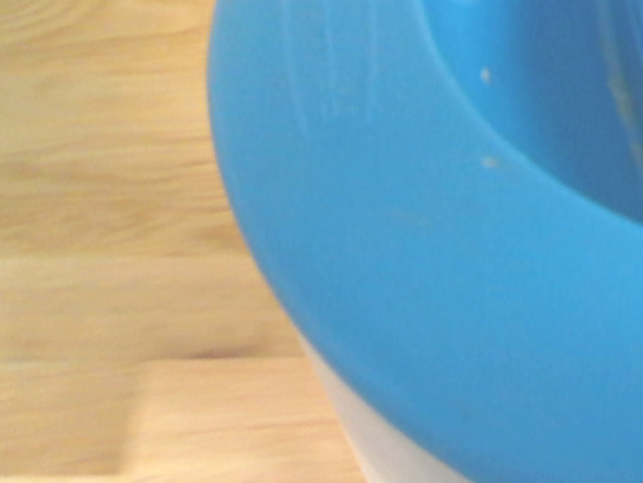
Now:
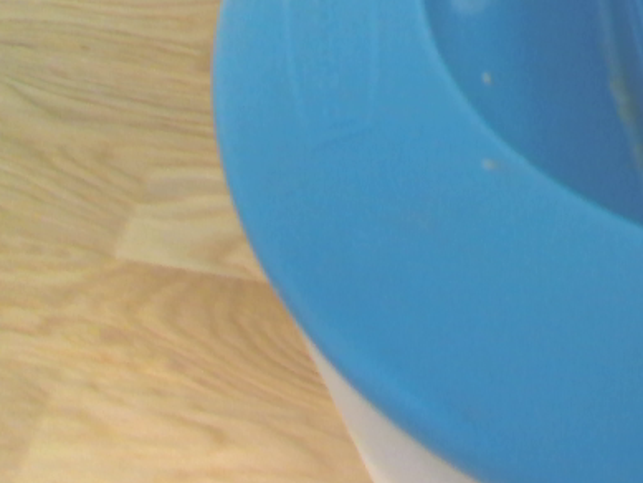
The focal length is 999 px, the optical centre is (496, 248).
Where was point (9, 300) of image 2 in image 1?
out of view
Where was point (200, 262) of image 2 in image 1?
out of view
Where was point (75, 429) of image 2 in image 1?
out of view
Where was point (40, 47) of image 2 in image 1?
out of view
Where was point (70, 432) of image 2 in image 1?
out of view
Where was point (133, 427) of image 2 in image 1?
out of view
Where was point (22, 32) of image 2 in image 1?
out of view
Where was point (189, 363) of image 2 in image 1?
out of view
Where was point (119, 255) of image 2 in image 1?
out of view
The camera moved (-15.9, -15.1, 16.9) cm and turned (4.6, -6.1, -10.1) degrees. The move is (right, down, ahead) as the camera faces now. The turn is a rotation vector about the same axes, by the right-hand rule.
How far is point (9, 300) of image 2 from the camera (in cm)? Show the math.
Match in image 1: out of view, so can't triangulate
Depth by eye ≈ 39.7 cm
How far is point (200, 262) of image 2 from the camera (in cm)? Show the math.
Match in image 1: out of view, so can't triangulate
Depth by eye ≈ 40.6 cm
